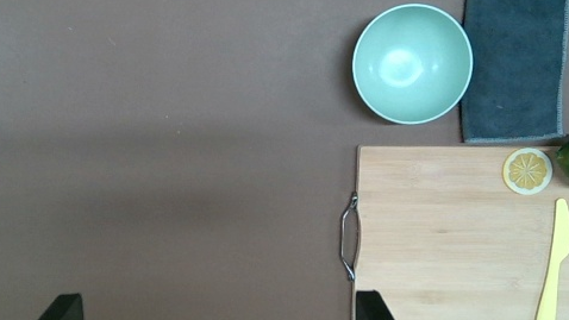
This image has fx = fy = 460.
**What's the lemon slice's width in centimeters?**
5.8

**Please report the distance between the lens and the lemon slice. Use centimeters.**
55.8

